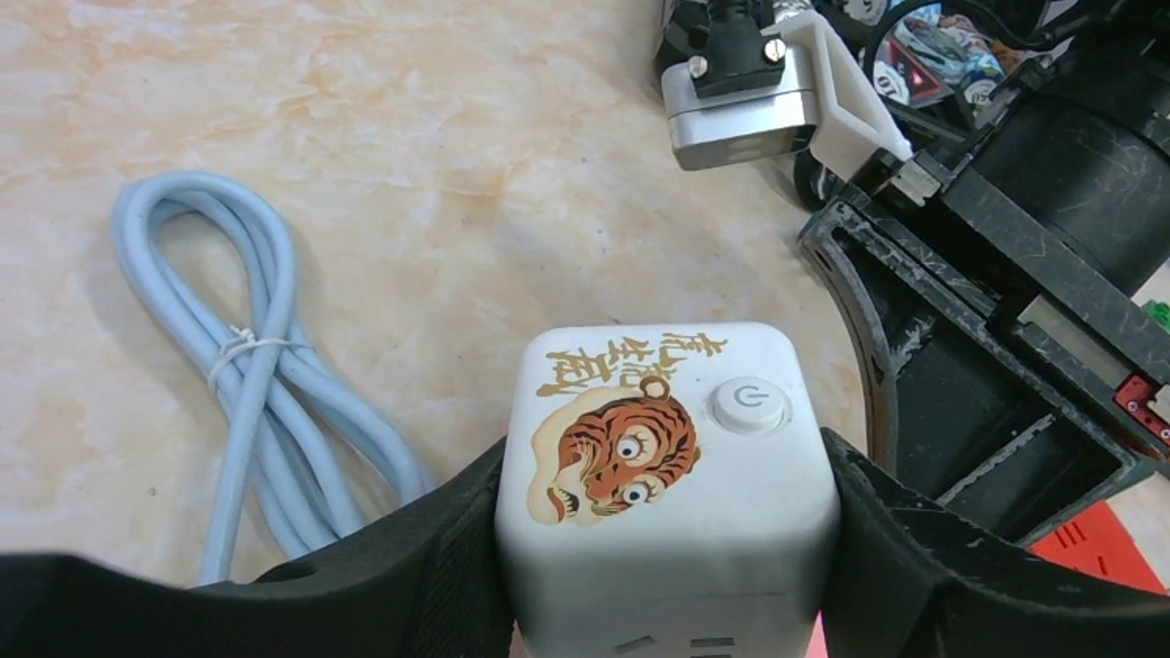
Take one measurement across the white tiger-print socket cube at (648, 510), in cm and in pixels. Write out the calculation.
Actual size ~ 5.4 cm
Edges: (496, 519), (838, 501)
Size in the image = sqrt((838 - 496)**2 + (519 - 501)**2) = 342 px
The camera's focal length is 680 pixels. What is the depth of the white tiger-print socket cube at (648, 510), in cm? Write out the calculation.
Distance = focal length * actual size / size in the image = 680 * 5.4 / 342 = 10.7 cm
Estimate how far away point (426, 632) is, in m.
0.082
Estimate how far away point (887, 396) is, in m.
0.178
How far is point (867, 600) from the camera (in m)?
0.103
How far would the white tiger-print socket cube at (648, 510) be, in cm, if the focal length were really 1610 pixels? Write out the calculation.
Distance = focal length * actual size / size in the image = 1610 * 5.4 / 342 = 25.4 cm
